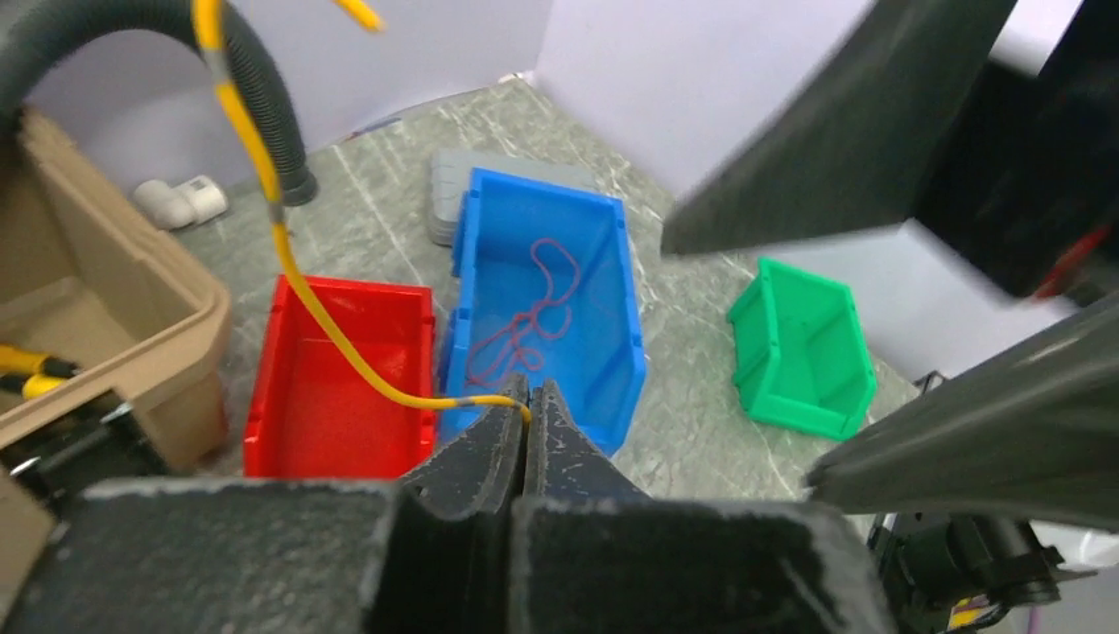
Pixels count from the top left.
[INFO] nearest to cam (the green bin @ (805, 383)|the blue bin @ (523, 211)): blue bin
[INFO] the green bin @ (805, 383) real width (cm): 15
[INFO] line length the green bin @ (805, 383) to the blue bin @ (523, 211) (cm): 38
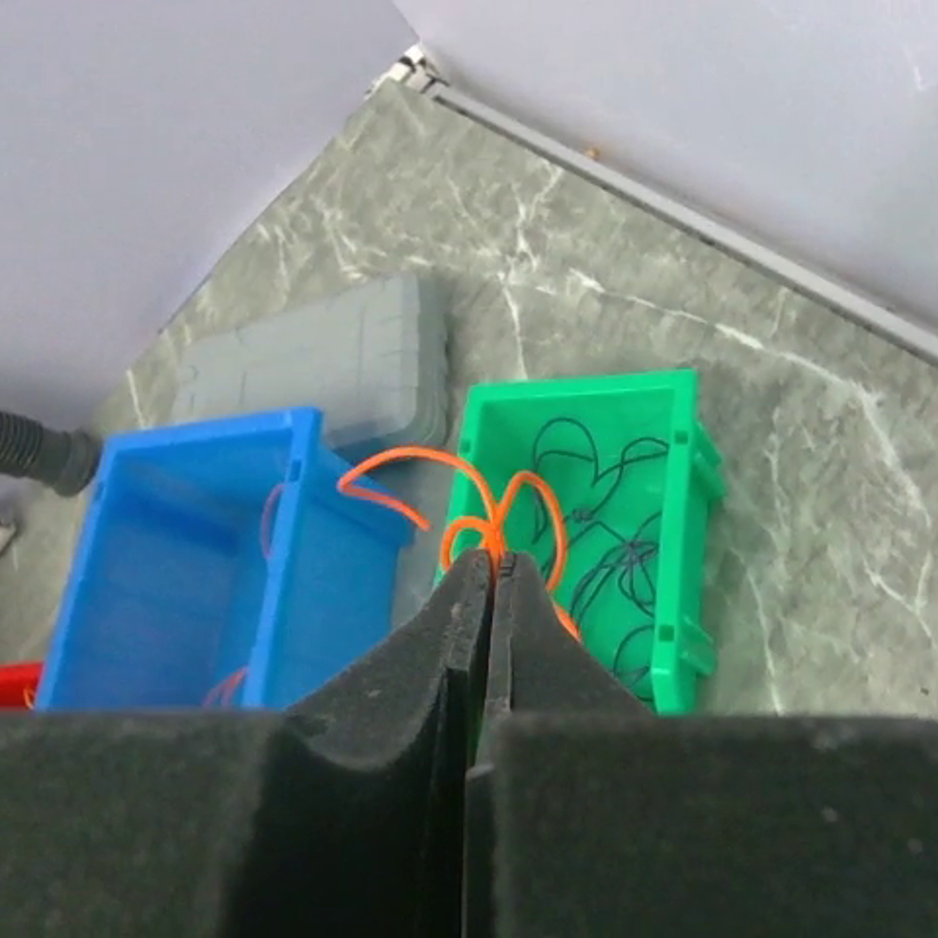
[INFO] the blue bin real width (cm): 18
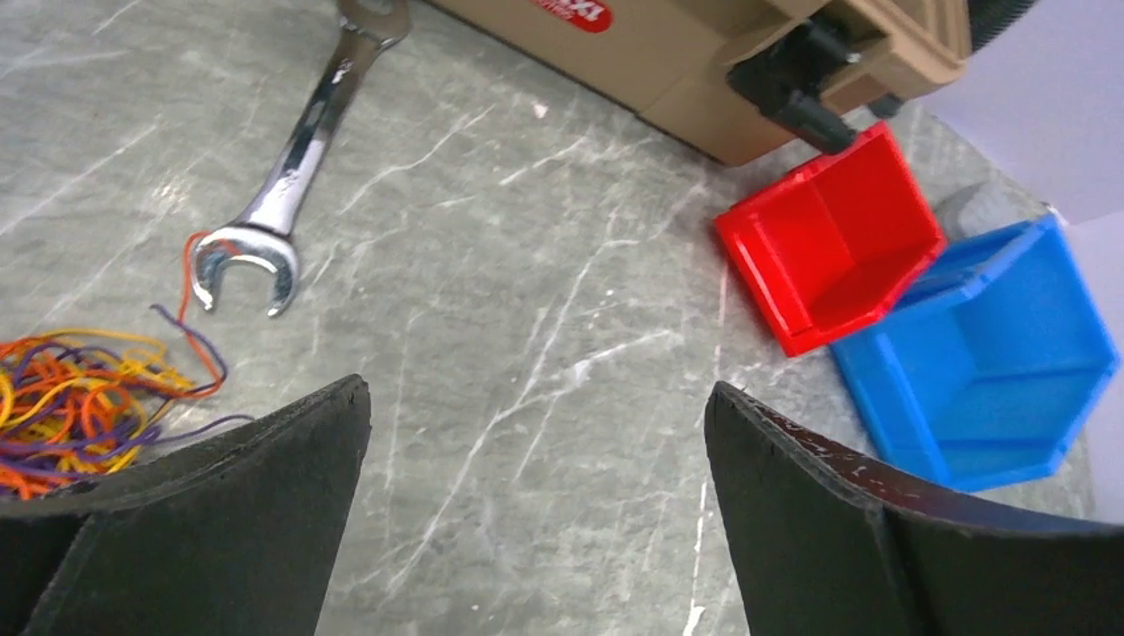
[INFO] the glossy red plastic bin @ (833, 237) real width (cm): 12
